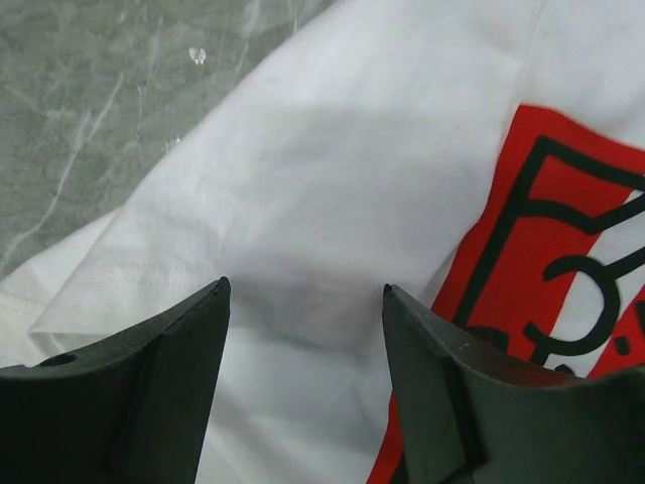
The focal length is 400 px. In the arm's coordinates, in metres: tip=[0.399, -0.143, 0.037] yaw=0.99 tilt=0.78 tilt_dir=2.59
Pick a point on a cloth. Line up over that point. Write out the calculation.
Cloth: pixel (337, 178)
Going straight down, the gripper lands at: (308, 281)
Offset right in the image ≈ 0.011 m
Offset up in the image ≈ 0.043 m
Image right, in the arm's axes = (cos(yaw), sin(yaw)) = (cos(0.99), sin(0.99)) = (0.549, 0.836)
Image up, in the arm's axes = (-sin(yaw), cos(yaw)) = (-0.836, 0.549)
Move = offset right × image right + offset up × image up = 0.011 × (0.549, 0.836) + 0.043 × (-0.836, 0.549) = (-0.030, 0.033) m
Target = tip + move = (0.399, -0.143) + (-0.030, 0.033) = (0.369, -0.110) m
Length of the move = √((-0.030)² + 0.033²) = 0.045 m
Lined up to begin with (within 0.02 m)? 0.045 ≥ 0.02, so no
